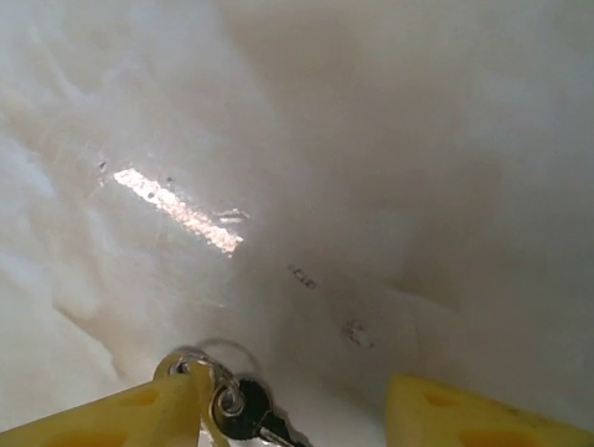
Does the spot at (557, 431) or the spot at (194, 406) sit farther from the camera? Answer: the spot at (194, 406)
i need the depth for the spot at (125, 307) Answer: about 11.3 centimetres
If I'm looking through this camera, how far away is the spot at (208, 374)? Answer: about 11.1 centimetres
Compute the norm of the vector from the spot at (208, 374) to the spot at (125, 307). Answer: about 2.5 centimetres
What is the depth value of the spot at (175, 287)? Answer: about 10.9 centimetres
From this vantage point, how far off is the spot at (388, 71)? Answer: about 8.9 centimetres
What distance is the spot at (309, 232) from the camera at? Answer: about 9.9 centimetres
